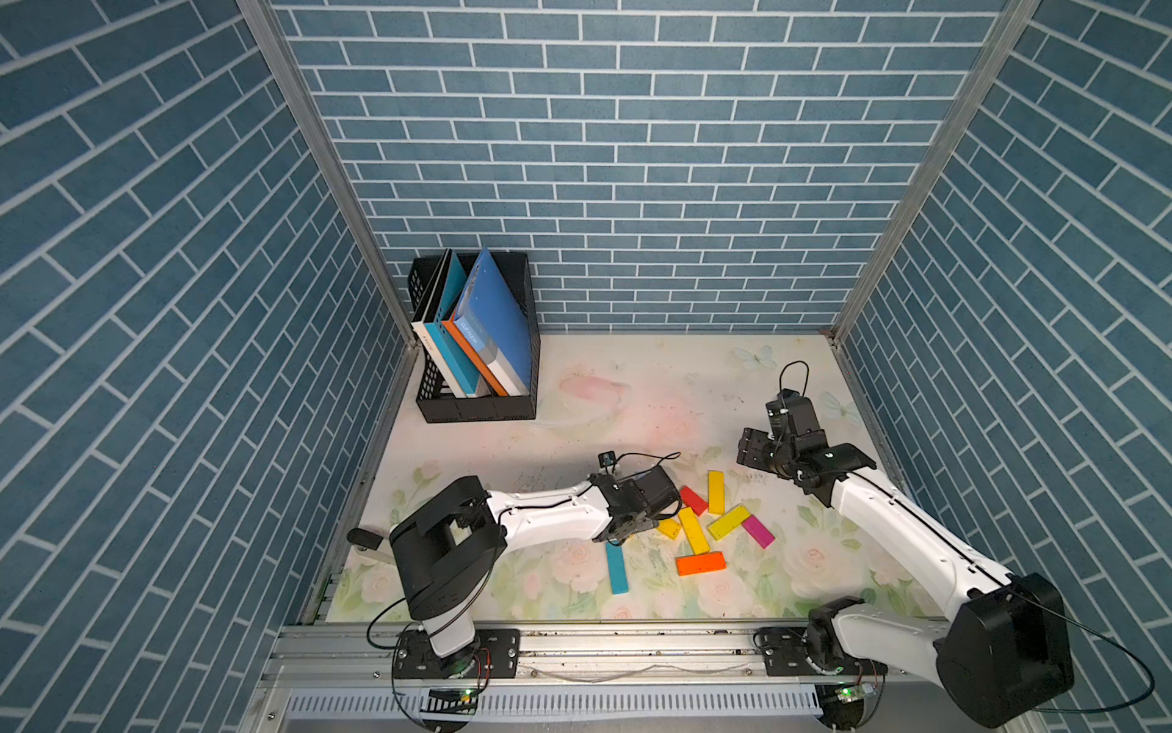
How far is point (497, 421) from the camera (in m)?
1.05
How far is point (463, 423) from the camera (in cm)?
103.9
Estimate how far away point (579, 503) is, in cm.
57.1
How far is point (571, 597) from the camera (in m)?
0.81
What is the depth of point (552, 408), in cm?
107.7
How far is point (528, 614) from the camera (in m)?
0.80
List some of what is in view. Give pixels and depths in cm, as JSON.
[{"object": "orange block", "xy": [695, 564], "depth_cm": 85.0}, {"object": "white black book", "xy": [447, 375], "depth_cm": 93.3}, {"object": "orange spine book", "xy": [484, 372], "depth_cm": 94.9}, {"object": "black mesh book basket", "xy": [441, 402], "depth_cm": 99.6}, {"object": "teal book", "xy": [454, 358], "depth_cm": 89.3}]
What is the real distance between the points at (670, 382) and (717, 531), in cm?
38.9
